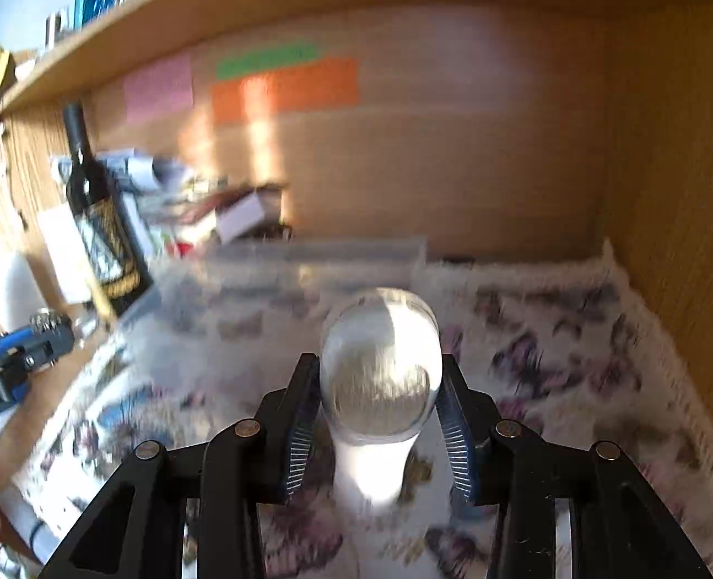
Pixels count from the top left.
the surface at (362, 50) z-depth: 12.9 in
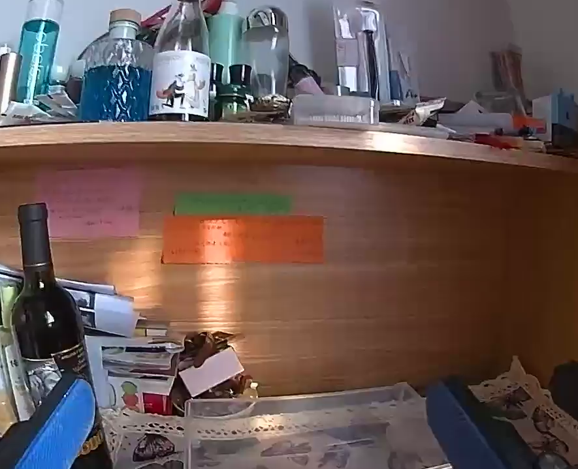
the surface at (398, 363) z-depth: 22.6 in
